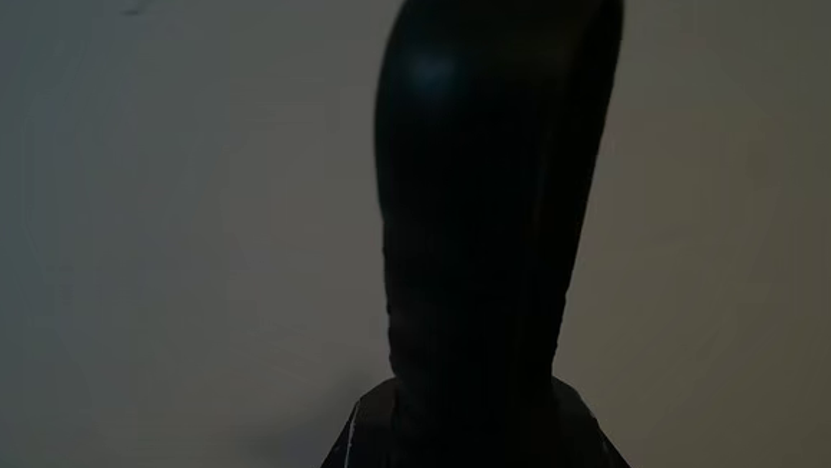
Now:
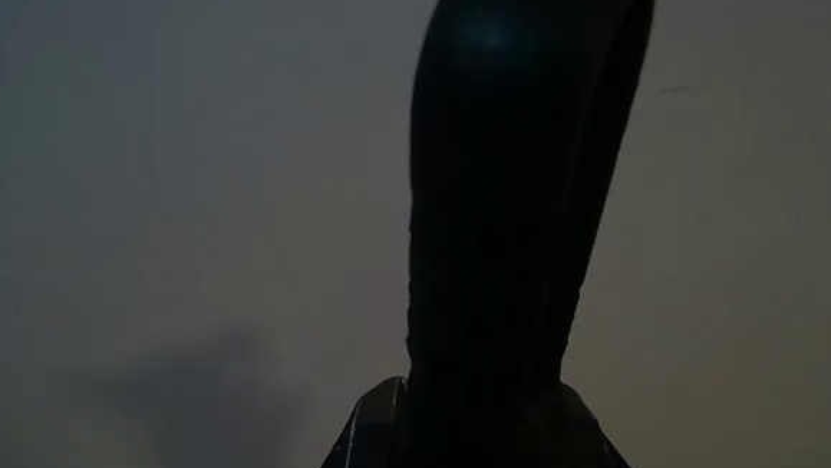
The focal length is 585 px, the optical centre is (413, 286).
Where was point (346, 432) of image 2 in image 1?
on the gripper
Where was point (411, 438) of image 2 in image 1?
on the gripper
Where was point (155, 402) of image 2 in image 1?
out of view
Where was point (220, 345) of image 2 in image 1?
out of view
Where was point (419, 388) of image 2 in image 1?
on the gripper
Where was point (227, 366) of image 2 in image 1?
out of view
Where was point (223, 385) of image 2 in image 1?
out of view
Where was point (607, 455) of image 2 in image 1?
on the gripper
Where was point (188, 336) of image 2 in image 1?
out of view
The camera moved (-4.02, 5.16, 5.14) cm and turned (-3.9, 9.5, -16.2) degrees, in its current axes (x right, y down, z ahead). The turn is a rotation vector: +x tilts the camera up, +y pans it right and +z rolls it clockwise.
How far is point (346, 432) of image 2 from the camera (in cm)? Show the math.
In image 1: it moves with the camera, so can't triangulate
Depth by eye ≈ 8.1 cm
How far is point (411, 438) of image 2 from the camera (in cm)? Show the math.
In image 1: it moves with the camera, so can't triangulate
Depth by eye ≈ 6.9 cm
